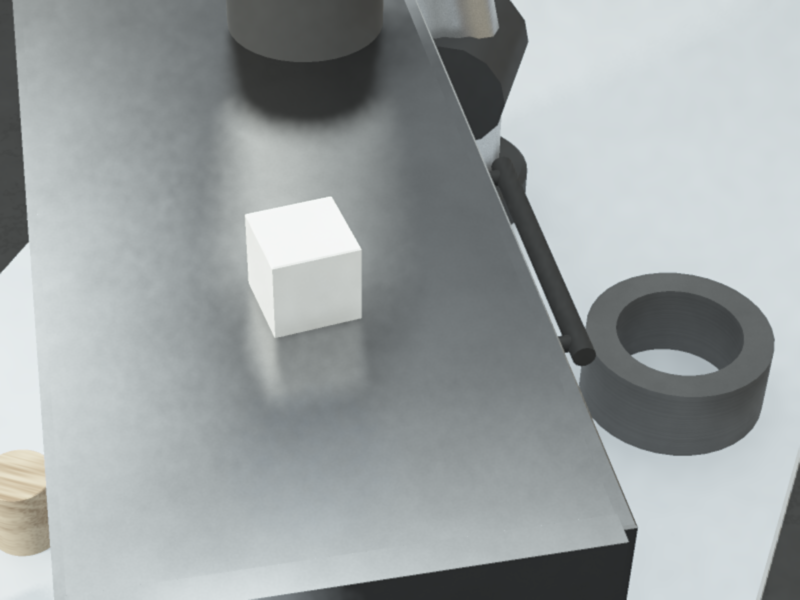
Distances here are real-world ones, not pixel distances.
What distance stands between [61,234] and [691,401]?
0.419 metres

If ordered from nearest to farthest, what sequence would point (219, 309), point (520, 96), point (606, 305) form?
1. point (219, 309)
2. point (606, 305)
3. point (520, 96)

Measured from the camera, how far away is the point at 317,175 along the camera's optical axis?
2.386ft

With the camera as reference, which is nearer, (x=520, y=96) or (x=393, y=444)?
(x=393, y=444)

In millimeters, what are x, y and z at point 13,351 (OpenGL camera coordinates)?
(-241, -32, -1057)

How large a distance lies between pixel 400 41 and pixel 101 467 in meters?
0.303

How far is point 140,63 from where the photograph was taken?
793mm

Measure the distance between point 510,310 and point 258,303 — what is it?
9.9 centimetres

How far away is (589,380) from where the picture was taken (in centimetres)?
101.1

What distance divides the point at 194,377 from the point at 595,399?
0.427 meters

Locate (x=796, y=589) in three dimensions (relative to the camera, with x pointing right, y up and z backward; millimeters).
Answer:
(474, -346, -2022)

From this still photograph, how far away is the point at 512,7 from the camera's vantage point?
1.113 metres

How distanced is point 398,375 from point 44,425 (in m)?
0.131

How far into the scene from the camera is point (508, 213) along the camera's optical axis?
45.12 inches

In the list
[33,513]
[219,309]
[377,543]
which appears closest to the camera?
[377,543]

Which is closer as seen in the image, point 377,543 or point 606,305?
point 377,543

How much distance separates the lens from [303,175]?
0.727m

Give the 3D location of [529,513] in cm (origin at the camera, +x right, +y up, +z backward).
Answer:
(4.4, -7.3, -58.0)

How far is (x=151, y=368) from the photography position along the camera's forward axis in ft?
2.077

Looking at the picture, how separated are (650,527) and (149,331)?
1.323 ft

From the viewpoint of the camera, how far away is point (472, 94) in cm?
107.4

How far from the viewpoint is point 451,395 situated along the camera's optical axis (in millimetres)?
624
